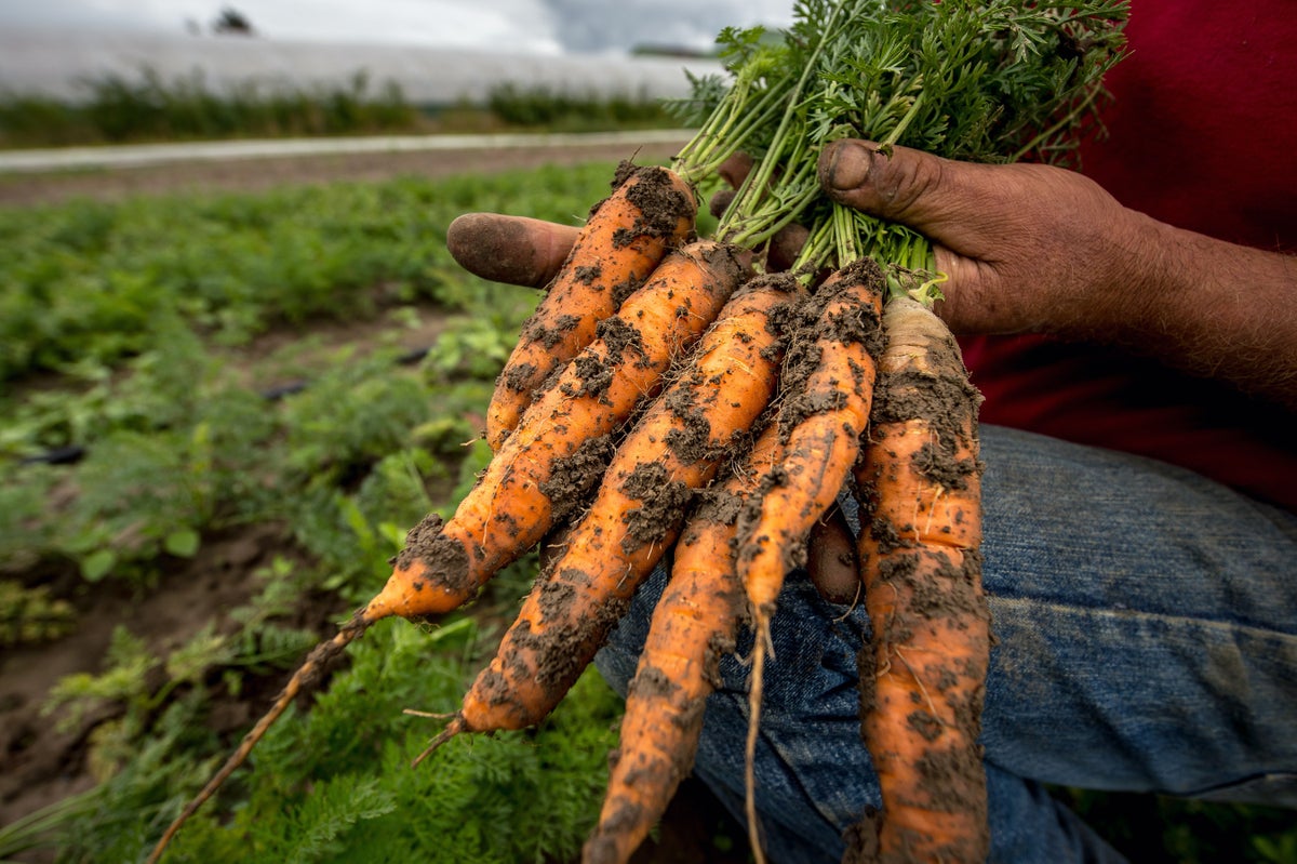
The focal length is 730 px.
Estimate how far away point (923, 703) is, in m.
0.210
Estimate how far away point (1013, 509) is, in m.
0.269
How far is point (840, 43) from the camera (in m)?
0.292
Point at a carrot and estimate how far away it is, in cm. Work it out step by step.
Location: (630, 514)
Endpoints: (420, 759), (790, 280)
Apparent size = sqrt((790 - 420)**2 + (759 - 280)**2) = 605 px
Real size ~ 20.0 cm
Depth = focal length * real size / apparent size = 730 * 20.0 / 605 = 24.1 cm
